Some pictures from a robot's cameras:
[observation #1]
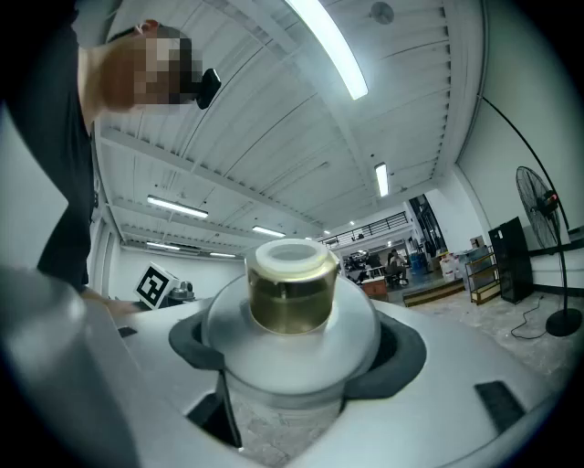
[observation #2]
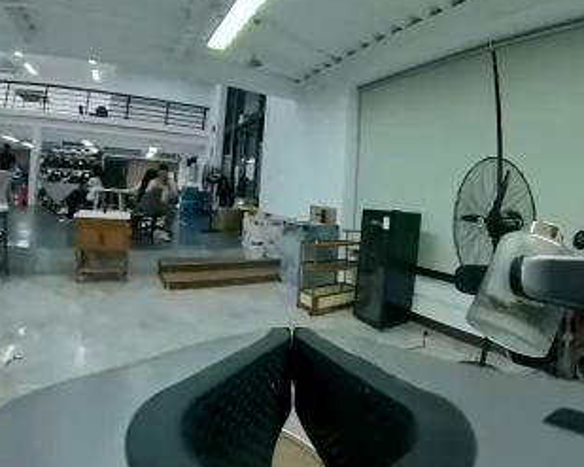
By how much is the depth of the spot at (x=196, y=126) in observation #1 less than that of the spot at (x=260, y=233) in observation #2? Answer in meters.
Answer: 2.81 m
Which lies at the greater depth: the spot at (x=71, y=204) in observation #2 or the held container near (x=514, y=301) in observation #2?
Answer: the spot at (x=71, y=204) in observation #2
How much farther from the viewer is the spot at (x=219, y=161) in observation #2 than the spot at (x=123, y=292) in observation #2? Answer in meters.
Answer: 3.53 m
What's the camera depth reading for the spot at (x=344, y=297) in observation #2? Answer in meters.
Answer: 2.94 m
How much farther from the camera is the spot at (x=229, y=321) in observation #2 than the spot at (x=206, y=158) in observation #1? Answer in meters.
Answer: 0.77 m
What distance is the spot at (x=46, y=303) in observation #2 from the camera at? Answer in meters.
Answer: 2.17 m
